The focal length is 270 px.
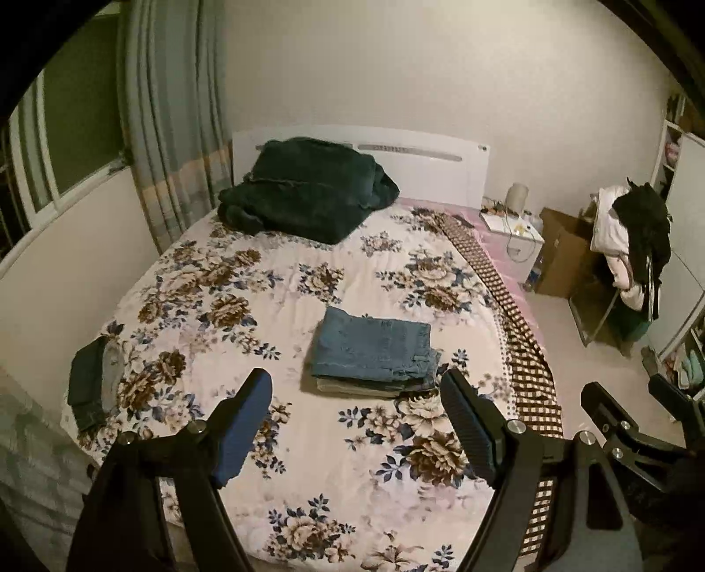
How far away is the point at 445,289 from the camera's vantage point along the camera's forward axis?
1058mm

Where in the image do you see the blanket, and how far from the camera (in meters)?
(304, 194), 1.316 meters

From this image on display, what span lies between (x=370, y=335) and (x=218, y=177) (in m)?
1.76

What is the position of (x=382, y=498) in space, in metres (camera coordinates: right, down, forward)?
(0.066, 0.489, 0.520)

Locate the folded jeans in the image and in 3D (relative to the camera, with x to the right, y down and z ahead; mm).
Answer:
(375, 348), at (55, 138, 728)

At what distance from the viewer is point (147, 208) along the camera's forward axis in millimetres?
1175

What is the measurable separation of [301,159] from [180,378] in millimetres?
1293

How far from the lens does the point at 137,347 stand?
0.75 meters

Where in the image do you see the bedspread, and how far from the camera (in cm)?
(309,440), 61.8 cm

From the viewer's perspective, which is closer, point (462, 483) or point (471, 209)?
point (462, 483)

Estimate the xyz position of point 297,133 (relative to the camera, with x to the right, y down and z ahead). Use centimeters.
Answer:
(-41.4, -118.3, 164.0)

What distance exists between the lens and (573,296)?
178.9cm

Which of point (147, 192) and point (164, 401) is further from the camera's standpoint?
point (147, 192)

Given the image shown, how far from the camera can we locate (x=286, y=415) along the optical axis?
2.184 feet

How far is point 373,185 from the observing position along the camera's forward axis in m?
1.59

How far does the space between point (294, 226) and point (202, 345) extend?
2.417 ft

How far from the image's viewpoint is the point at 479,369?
2.539ft

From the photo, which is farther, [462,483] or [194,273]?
[194,273]

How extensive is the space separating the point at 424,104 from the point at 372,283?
133.9 cm

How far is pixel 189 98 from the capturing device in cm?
111.0
